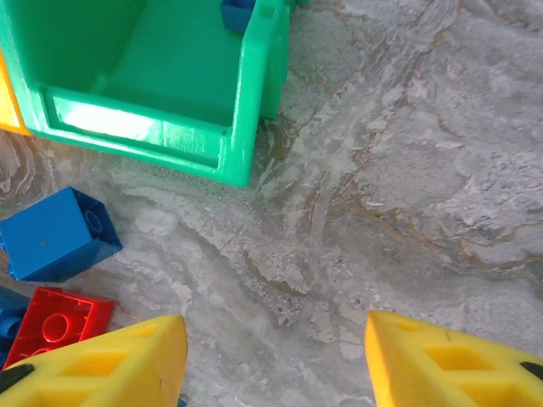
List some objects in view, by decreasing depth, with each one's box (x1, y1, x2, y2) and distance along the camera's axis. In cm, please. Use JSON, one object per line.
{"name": "green plastic bin", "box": [0, 0, 307, 187], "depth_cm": 21.0}
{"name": "yellow plastic bin", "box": [0, 51, 30, 135], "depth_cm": 17.0}
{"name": "red toy block", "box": [3, 287, 115, 369], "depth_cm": 15.7}
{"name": "blue toy block", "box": [0, 187, 122, 282], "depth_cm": 15.6}

